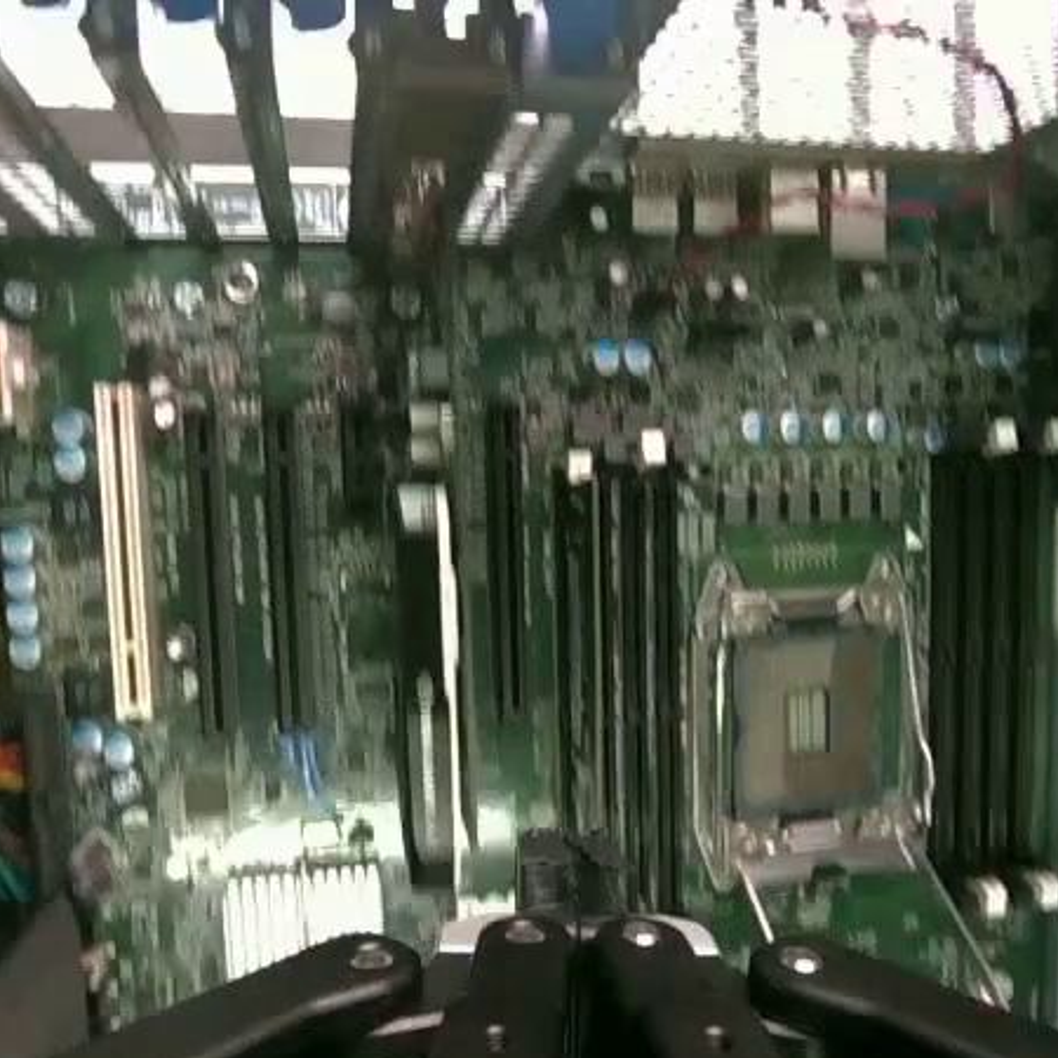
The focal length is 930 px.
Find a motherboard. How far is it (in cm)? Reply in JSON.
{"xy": [302, 558], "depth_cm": 25.8}
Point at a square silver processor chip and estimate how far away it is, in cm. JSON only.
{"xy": [802, 692], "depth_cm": 29.0}
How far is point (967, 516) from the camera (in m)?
0.297
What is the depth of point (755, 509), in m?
0.282
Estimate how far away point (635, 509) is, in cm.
27.3
